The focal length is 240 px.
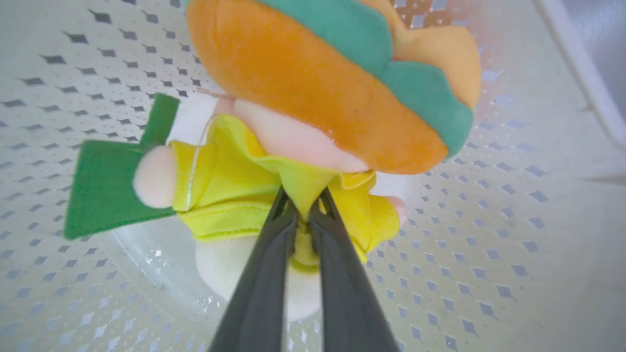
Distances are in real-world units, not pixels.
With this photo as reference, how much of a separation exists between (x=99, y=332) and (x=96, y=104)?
6.12 inches

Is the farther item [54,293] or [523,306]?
[54,293]

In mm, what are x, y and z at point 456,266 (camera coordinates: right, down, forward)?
(89, 59, 144)

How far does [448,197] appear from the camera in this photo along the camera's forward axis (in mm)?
167

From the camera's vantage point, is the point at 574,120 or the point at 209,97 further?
the point at 209,97

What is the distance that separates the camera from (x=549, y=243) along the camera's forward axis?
10.4 cm

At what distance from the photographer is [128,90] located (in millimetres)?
141

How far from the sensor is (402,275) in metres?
0.169

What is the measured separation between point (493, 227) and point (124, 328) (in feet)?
0.859

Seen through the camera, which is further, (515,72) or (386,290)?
(386,290)

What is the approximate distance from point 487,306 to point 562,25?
0.125 meters

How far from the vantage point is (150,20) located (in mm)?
108

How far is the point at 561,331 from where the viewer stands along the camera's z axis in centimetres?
8.9

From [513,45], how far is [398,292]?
15.1 centimetres

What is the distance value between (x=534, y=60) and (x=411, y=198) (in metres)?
0.132

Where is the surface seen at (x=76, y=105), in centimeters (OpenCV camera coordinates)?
(-12.6, -3.5, 12.5)

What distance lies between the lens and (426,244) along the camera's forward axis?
0.563ft

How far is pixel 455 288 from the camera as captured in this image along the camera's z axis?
0.136m

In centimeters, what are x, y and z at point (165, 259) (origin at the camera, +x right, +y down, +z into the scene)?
(-13.5, 8.3, 22.2)

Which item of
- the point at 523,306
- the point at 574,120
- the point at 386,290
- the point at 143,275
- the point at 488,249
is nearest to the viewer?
the point at 574,120

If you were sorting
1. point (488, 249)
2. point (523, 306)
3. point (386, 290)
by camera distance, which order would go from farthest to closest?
point (386, 290) > point (488, 249) > point (523, 306)

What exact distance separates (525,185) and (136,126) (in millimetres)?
245

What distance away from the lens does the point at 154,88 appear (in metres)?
0.153
